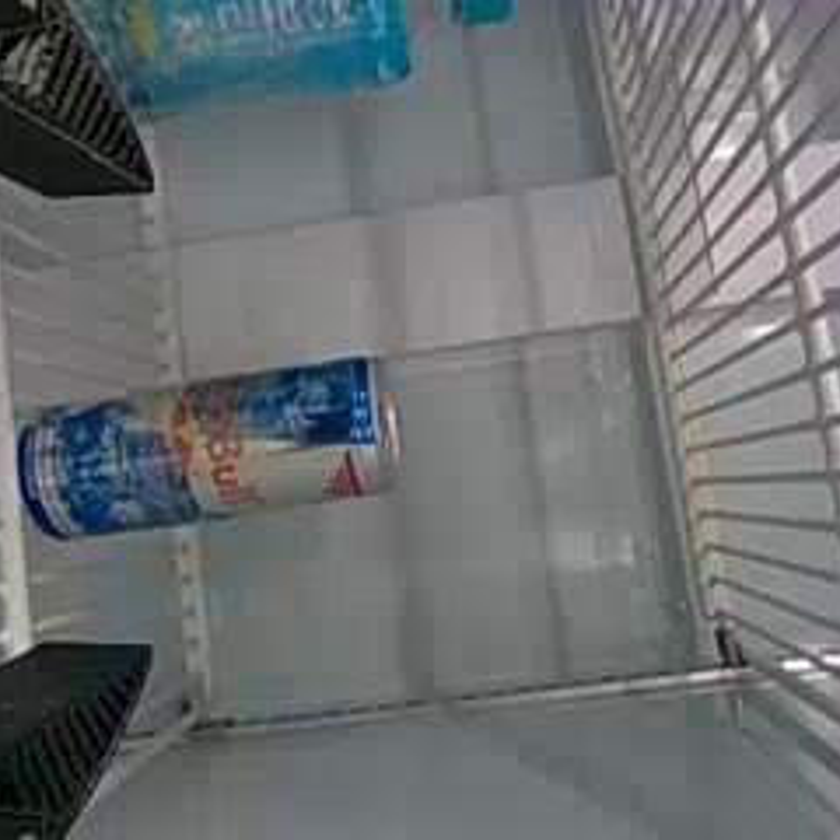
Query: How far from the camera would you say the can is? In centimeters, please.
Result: 26.4cm
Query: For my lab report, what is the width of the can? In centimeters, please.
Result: 5.1cm
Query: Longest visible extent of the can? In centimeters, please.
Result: 13.5cm
